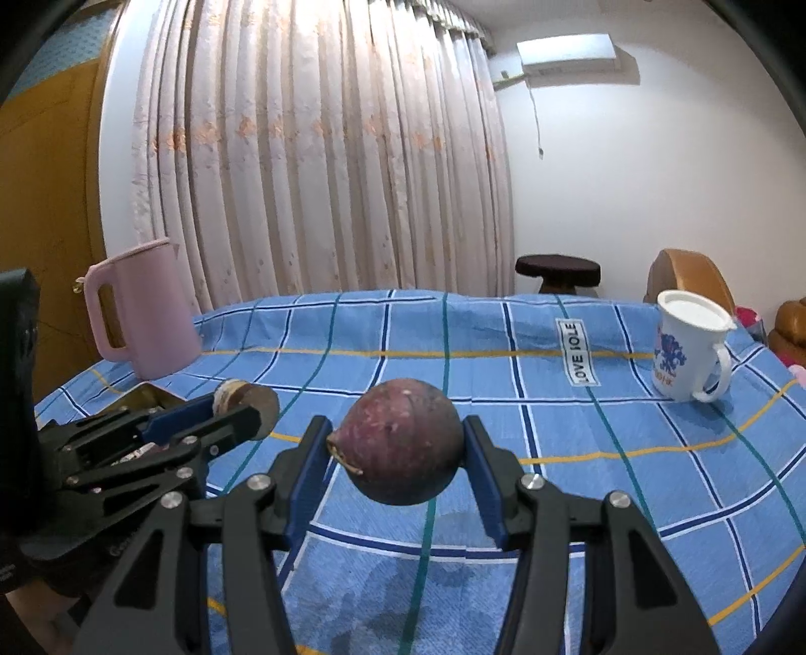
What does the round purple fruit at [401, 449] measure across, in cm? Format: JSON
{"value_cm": 4.5}
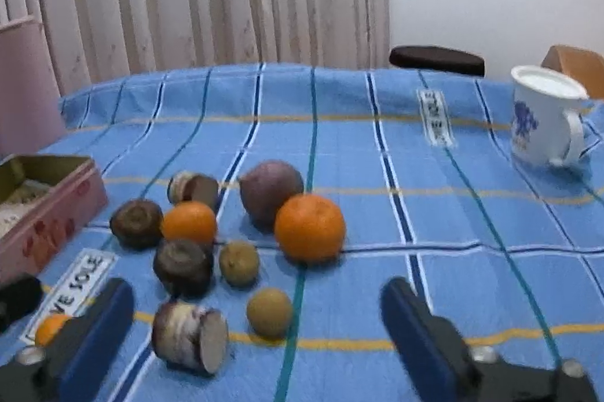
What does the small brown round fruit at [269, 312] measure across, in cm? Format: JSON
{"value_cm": 2.5}
